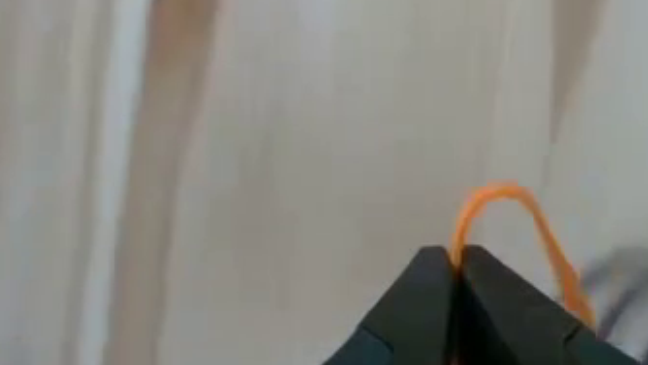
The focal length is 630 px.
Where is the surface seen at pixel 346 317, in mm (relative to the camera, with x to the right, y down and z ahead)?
(6, 34, 159)

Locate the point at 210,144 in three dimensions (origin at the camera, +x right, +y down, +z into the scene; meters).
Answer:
(-0.027, -0.009, 0.157)

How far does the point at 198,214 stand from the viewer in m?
0.16

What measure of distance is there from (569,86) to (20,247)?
0.463 feet

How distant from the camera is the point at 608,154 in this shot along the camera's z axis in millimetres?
160

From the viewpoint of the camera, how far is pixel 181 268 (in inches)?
6.19

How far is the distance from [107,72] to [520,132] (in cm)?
10.3

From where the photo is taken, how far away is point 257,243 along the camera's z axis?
0.16 meters

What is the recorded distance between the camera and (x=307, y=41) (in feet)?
0.51

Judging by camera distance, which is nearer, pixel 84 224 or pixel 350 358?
pixel 350 358

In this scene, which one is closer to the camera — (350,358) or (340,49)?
(350,358)

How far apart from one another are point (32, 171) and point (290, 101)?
6.2 centimetres

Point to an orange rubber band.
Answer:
(505, 210)

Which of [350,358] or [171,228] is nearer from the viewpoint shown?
[350,358]

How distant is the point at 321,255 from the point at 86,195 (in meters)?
0.06

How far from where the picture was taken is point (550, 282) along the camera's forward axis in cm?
16.1

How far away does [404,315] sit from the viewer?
7.7 centimetres

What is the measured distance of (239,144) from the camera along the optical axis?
15.7cm
